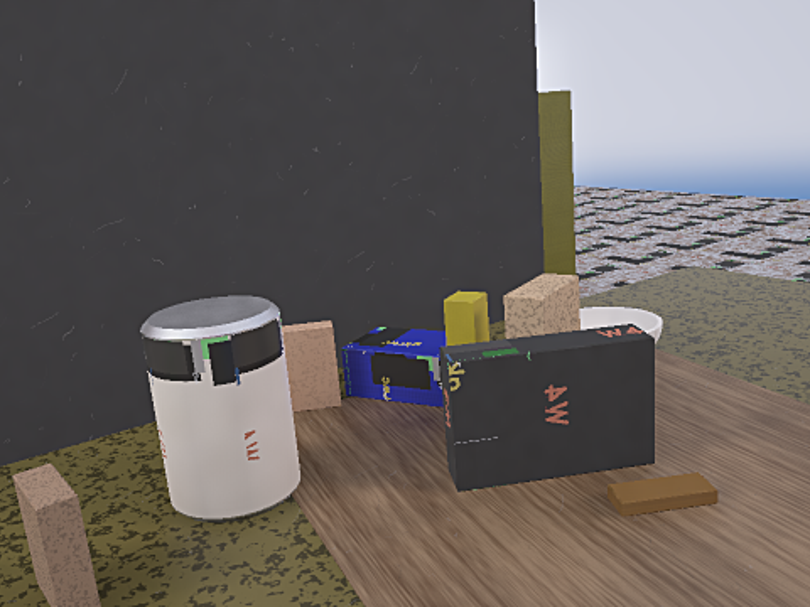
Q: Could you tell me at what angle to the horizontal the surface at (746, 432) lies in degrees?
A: 0°
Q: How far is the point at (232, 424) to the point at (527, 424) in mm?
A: 159 mm
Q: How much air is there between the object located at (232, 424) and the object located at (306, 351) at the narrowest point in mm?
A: 78 mm
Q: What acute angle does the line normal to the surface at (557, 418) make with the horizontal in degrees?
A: 0°
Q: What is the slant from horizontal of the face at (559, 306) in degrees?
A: 90°
